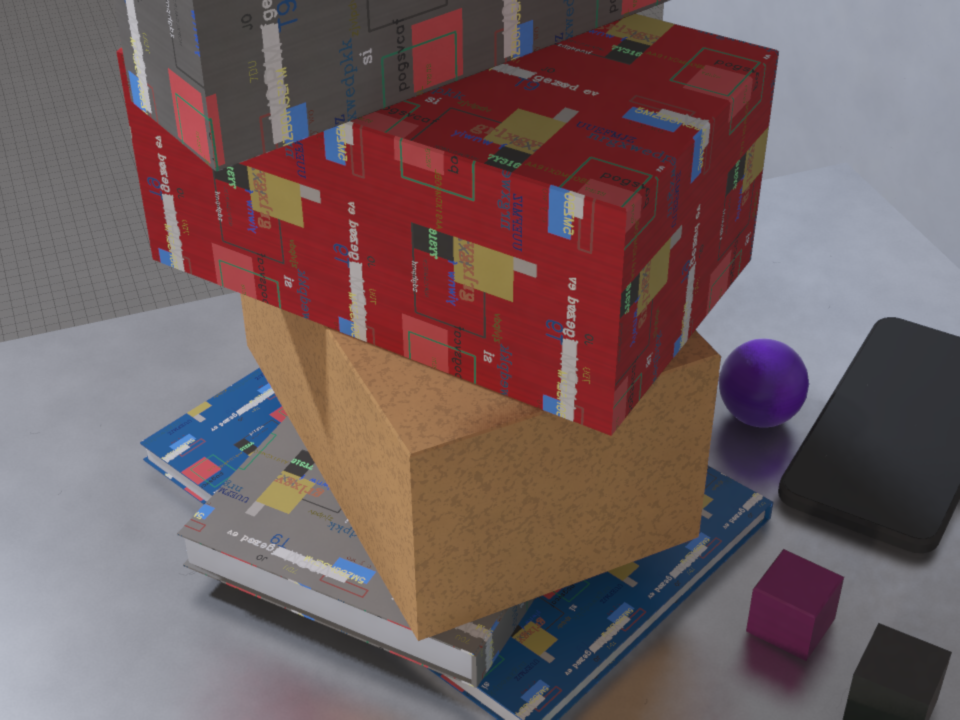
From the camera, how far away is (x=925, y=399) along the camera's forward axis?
67.5cm

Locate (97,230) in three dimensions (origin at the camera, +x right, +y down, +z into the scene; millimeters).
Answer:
(-566, -192, 2202)

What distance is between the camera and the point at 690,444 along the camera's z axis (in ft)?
1.780

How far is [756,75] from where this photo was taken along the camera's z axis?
495mm

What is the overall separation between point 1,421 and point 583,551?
29.0 cm

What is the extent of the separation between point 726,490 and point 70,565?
27.4 centimetres

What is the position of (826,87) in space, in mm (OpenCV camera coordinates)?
(271, -214, 1166)

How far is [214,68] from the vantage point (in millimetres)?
428

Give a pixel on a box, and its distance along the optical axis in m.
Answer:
[501,214], 0.458 m

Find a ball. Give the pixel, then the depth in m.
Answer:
(763, 382), 0.647 m

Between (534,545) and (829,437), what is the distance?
18.3cm

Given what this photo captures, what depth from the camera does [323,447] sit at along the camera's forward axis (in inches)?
23.23

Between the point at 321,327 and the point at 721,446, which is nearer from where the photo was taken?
the point at 321,327

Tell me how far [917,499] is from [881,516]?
0.020 m

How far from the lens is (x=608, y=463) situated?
1.733ft

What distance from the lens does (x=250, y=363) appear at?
711 mm

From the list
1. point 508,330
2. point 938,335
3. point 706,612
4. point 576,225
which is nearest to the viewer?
point 576,225

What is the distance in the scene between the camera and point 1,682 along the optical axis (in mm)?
563

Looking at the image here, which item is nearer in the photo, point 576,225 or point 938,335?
point 576,225
